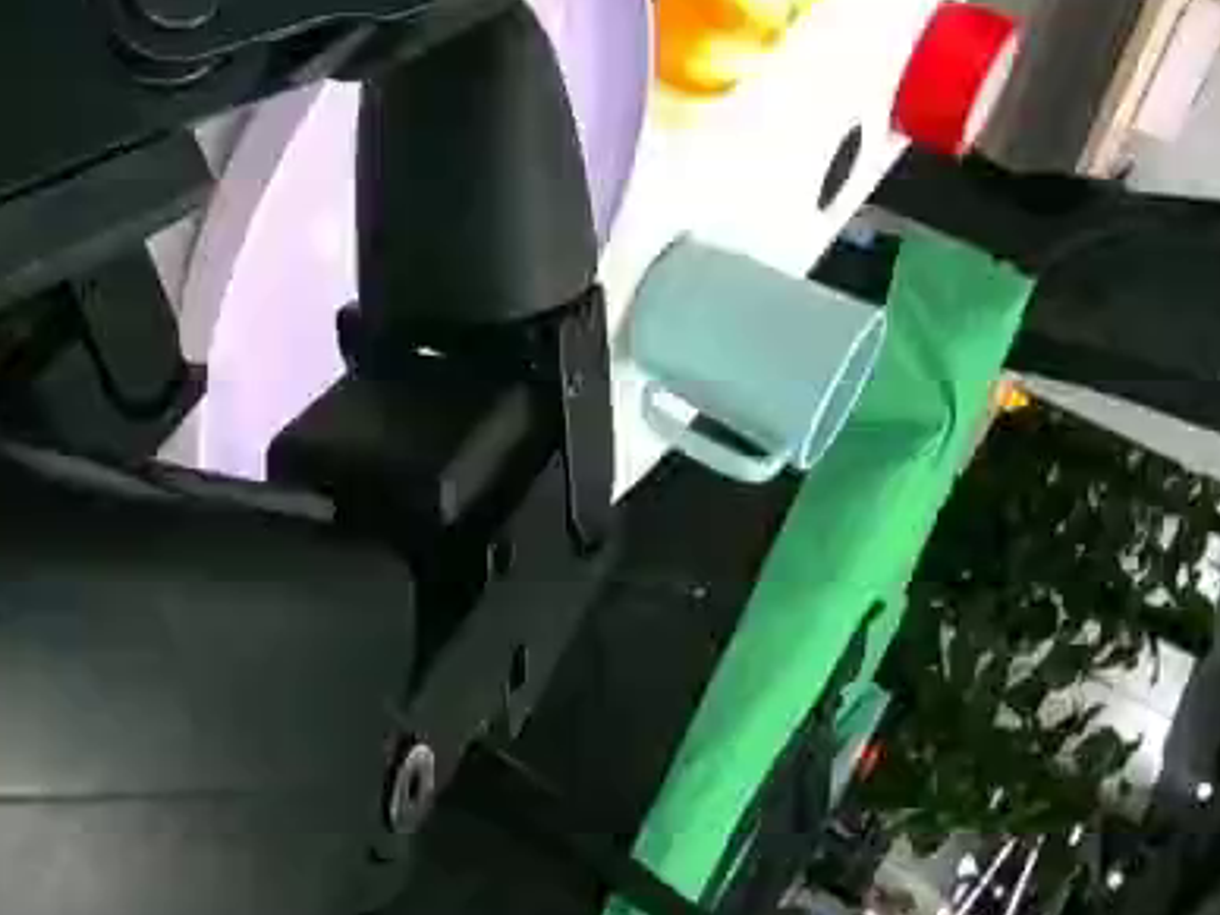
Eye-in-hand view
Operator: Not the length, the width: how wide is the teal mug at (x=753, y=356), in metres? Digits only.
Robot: 0.111
